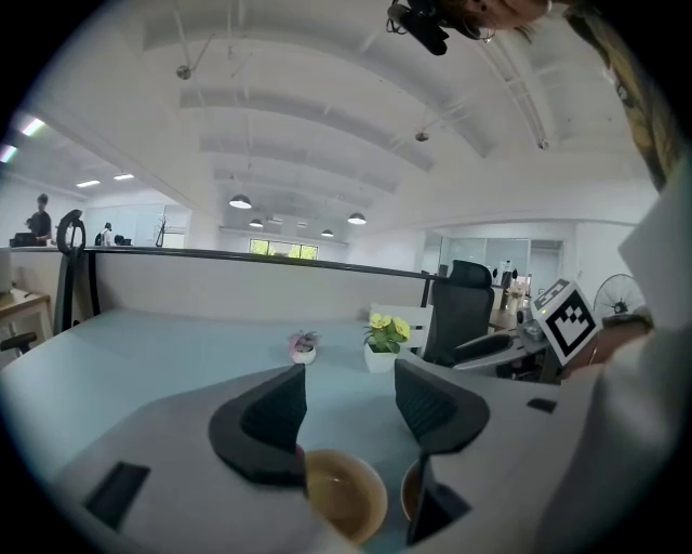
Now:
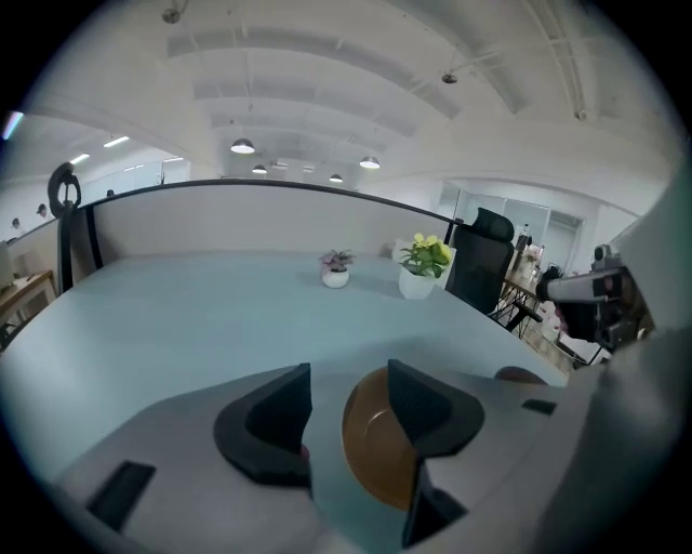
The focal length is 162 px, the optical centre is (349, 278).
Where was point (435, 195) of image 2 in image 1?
[418, 245]
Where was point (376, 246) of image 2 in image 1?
[353, 310]
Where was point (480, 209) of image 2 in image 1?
[455, 261]
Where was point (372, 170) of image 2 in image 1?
[359, 225]
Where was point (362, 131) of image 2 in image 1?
[349, 190]
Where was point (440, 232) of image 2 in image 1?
[417, 291]
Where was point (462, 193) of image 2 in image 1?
[444, 239]
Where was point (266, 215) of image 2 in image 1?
[249, 288]
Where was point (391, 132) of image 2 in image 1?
[376, 190]
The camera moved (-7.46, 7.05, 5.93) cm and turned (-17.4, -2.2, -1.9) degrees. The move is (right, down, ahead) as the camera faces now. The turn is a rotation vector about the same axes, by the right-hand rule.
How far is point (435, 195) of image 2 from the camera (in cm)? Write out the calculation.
Match in image 1: (418, 245)
Lens distortion: too large to triangulate
Estimated depth ≈ 347.7 cm
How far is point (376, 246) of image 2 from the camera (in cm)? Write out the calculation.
Match in image 1: (353, 310)
Lens distortion: small
Without the rotation = (353, 310) rotated by (17.4, 2.2, 1.9) degrees = (359, 261)
Disparity in x = 359 - 376 = -17 px
Pixels from centre = 359 - 349 = 10 px
Depth = (focal length * move right - pixels from centre * move ahead) / disparity = (162 * (-7.46) - 10 * 5.93) / (-17) = (-1208.52 - 59.3) / (-17) = -1267.82 / (-17) = 74.6 cm
